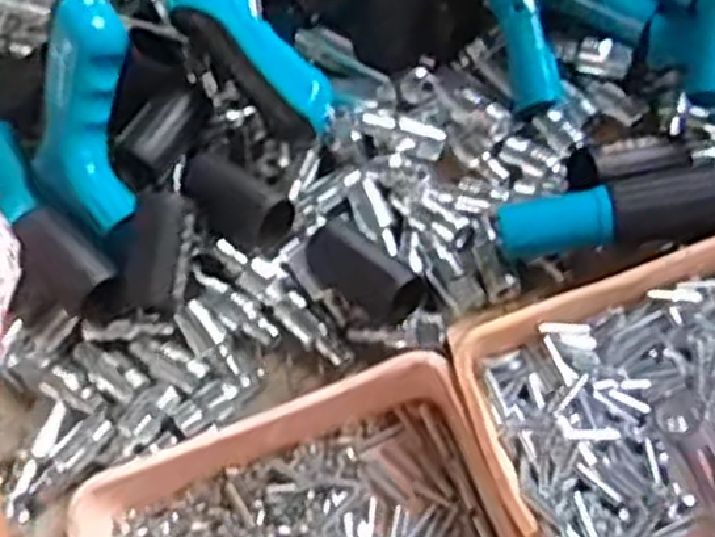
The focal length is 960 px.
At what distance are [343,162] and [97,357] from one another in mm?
184

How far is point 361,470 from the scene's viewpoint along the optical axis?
503 mm

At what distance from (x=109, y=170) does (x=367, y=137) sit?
15.4 centimetres

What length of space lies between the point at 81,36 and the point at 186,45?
69mm

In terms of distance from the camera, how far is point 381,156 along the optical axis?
592mm

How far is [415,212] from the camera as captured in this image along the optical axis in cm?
56.9

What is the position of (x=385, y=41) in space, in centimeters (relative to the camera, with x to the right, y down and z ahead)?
(1.8, -14.1, 60.9)

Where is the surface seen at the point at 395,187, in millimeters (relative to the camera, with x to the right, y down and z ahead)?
(23, -48, 578)

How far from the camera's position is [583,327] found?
499 mm

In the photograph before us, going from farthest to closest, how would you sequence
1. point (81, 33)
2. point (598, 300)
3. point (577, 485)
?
point (81, 33) > point (598, 300) > point (577, 485)

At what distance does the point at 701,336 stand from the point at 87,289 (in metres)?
0.330

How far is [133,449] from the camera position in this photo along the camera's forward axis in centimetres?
52.0

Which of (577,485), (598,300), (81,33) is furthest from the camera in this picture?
(81,33)

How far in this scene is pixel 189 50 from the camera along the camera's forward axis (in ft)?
1.970

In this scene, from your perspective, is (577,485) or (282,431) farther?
(282,431)

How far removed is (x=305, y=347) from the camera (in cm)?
53.7

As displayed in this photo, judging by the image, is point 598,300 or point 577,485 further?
point 598,300

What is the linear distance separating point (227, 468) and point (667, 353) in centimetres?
23.6

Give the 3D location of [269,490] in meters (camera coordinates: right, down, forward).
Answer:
(-0.046, 0.116, 0.501)

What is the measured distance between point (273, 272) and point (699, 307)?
23.7 centimetres

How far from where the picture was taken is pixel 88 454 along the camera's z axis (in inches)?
20.57

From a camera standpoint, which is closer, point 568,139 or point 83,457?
point 83,457

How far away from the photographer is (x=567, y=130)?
580mm
